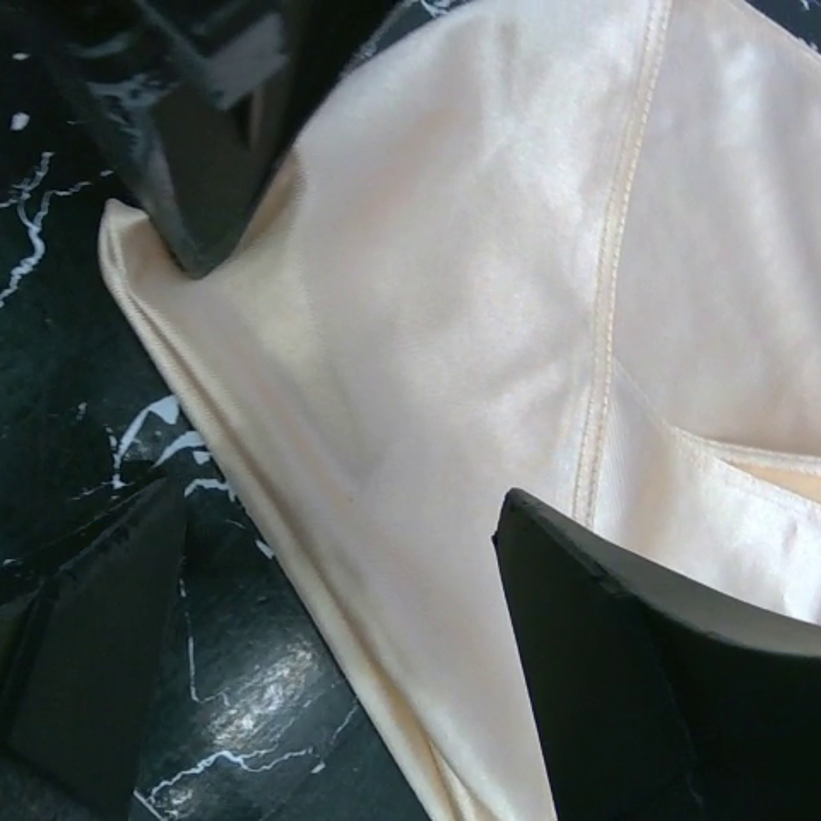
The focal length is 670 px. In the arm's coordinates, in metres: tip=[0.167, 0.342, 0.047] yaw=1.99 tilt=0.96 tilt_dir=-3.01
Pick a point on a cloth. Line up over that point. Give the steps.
Cloth: at (563, 264)
Going straight down, the gripper lands at: (284, 493)
Offset right in the picture ~ 0.096 m
Offset up in the picture ~ 0.071 m
Picture right, in the arm's axes = (cos(yaw), sin(yaw)) = (cos(1.99), sin(1.99)) = (-0.407, 0.913)
Picture up, in the arm's axes = (-sin(yaw), cos(yaw)) = (-0.913, -0.407)
Move = offset right * picture right + offset up * picture up = 0.096 * (-0.407, 0.913) + 0.071 * (-0.913, -0.407) = (-0.104, 0.059) m
New position = tip + move = (0.167, 0.342) + (-0.104, 0.059) = (0.063, 0.401) m
Distance to move = sqrt((-0.104)**2 + 0.059**2) = 0.120 m
Already lined up (within 0.02 m)? 0.120 >= 0.02, so no
